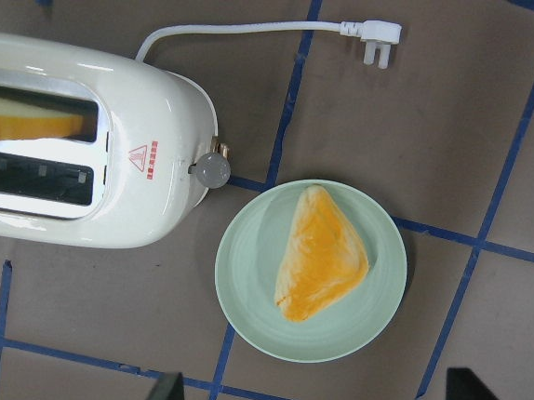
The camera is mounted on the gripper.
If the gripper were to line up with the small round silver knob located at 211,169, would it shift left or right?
Left for the small round silver knob located at 211,169.
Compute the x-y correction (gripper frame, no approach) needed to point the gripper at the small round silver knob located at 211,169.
The sideways and vertical offset from the gripper's axis to the small round silver knob located at 211,169 is 5.9 centimeters left and 7.9 centimeters up.
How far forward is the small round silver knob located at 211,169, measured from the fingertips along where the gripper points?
14.3 centimeters forward.
